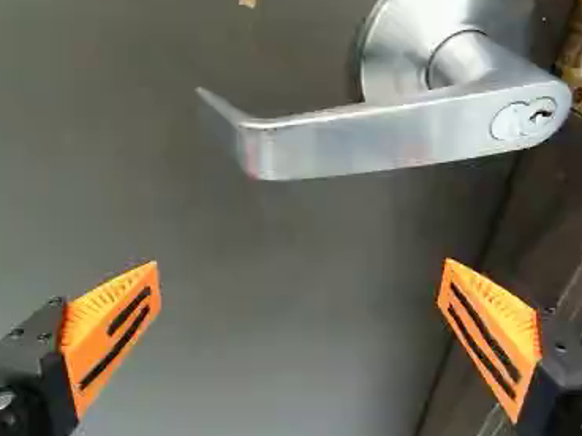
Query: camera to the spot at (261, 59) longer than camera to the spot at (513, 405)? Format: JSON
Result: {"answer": true}
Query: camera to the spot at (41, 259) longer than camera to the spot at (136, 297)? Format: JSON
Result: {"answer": true}
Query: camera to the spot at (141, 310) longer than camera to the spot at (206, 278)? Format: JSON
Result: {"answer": false}
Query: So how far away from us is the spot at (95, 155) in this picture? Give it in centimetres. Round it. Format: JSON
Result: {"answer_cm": 17}
